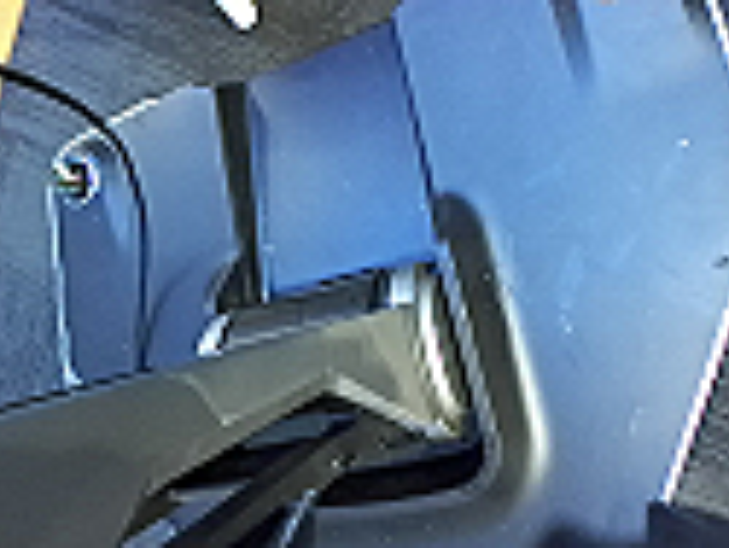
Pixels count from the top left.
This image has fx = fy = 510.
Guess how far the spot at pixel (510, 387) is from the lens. 36.5 cm.
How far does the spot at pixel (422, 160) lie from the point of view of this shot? 42.2 cm.
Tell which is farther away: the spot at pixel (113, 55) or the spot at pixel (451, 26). The spot at pixel (113, 55).
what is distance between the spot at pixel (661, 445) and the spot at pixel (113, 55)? 90.6 cm.
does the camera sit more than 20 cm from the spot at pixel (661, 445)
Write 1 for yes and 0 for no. 1
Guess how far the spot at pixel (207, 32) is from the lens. 76.3 cm.
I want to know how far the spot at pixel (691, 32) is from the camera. 33.8 cm.
